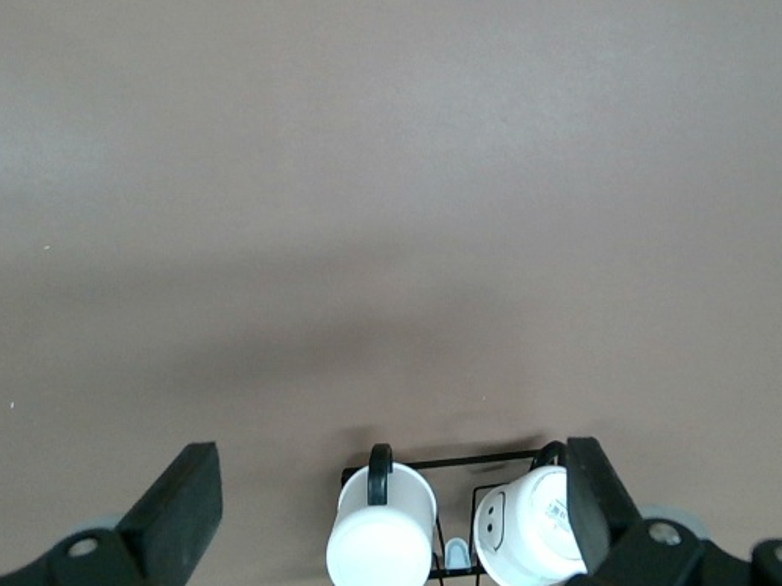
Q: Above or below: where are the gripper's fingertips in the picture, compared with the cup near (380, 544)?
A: above
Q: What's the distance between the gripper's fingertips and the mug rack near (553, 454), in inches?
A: 17.7
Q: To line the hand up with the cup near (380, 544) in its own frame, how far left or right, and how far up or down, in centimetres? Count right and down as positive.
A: -3.0, 22.7
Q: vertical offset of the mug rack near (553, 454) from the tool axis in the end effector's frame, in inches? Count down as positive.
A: 7.8
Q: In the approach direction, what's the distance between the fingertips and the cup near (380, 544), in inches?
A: 11.4
